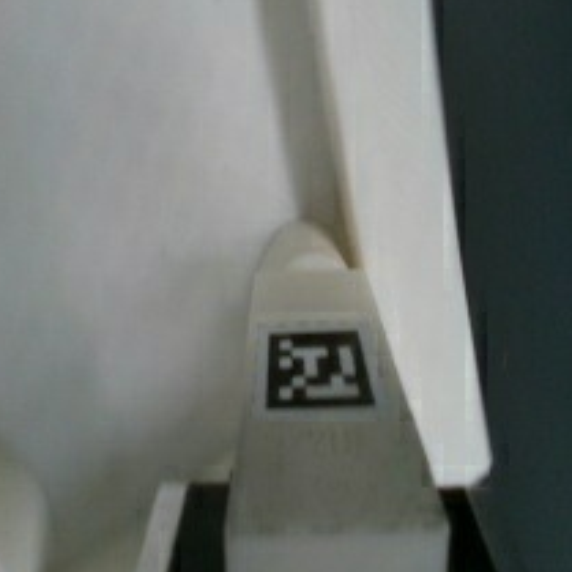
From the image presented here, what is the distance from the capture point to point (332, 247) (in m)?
0.136

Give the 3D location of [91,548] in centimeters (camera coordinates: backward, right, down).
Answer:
(-15.8, -7.0, 5.3)

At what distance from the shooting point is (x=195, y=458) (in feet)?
0.509

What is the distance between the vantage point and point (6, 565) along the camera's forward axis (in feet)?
0.434

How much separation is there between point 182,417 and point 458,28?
119 millimetres

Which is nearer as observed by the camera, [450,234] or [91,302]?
[450,234]

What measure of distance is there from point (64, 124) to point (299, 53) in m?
0.073

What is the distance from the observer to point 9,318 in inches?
5.63

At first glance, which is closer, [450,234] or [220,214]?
[450,234]

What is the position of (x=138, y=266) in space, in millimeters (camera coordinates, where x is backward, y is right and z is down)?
(-143, -48, -4)

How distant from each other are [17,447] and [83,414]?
0.023 meters

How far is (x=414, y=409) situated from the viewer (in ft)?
0.427

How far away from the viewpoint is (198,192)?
140mm

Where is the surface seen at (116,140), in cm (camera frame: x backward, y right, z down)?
(-13.6, -5.3, -2.5)

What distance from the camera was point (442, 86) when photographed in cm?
14.3

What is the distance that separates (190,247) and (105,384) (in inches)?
1.58

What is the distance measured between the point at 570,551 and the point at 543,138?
10.1 cm

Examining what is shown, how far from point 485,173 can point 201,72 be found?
9.8 cm

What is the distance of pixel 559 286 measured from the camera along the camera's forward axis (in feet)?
0.521

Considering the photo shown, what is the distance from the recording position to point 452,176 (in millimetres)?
148
